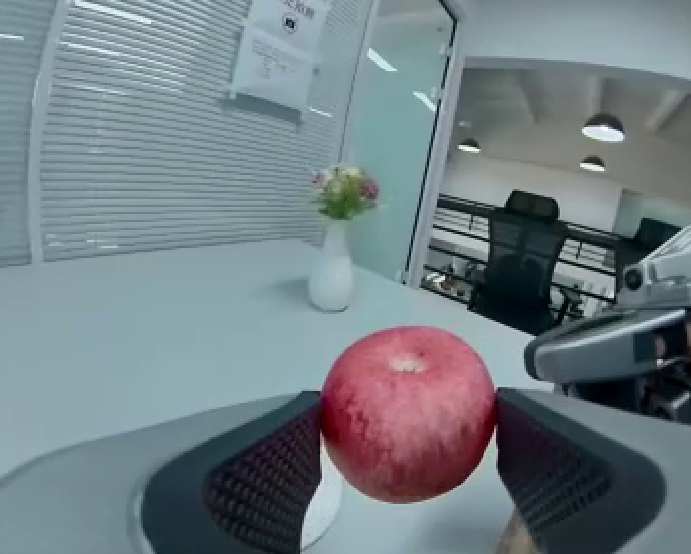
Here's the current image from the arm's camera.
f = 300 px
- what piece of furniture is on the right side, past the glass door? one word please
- chair
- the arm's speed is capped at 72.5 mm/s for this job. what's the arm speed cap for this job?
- the arm speed is capped at 72.5 mm/s.
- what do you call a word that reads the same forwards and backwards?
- a palindrome
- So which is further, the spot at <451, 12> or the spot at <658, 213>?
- The spot at <658, 213> lies farther out.
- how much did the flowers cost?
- i can't tell what the flowers cost from a photo.
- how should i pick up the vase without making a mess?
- grip it gently and keep it upright
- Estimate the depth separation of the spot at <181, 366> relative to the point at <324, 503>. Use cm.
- 18.2 centimeters behind.
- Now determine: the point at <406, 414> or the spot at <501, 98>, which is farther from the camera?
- The spot at <501, 98>, it's more distant.
